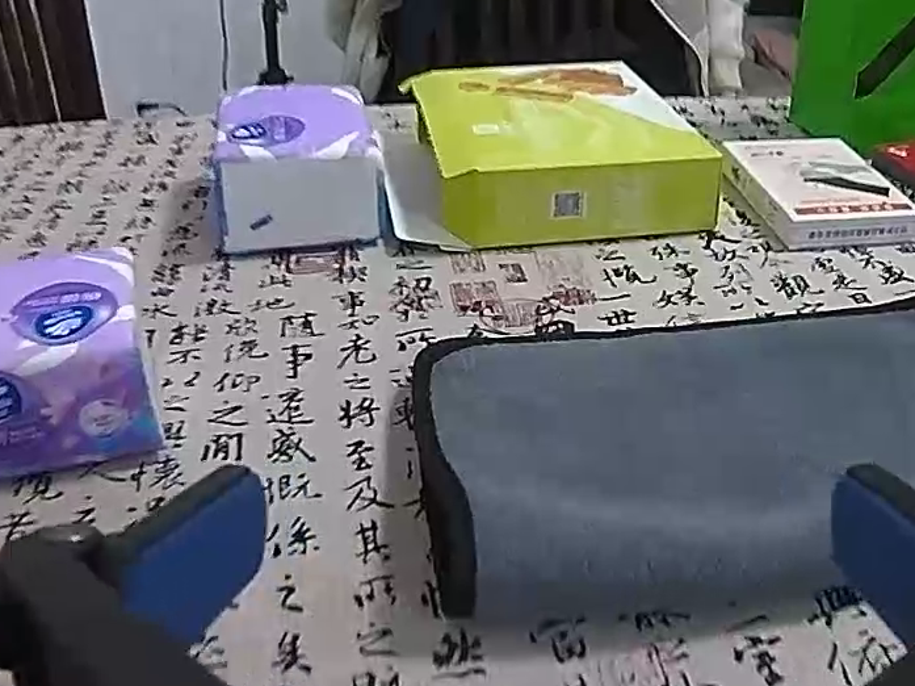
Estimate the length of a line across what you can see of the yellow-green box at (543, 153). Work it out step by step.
True size ≈ 16.8 cm
Opposite edges: (435, 160), (711, 143)
Size in the image = √((711 - 435)² + (160 - 143)²) = 277 px
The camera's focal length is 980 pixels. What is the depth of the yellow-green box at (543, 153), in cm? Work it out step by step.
Distance from the camera = focal length · true size / size in the image = 980 · 16.8 / 277 = 59.4 cm
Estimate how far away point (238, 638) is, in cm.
30.3
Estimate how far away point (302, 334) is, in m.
0.483
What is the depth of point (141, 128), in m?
0.762
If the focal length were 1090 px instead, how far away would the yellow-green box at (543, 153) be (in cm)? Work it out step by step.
Distance from the camera = focal length · true size / size in the image = 1090 · 16.8 / 277 = 66.1 cm
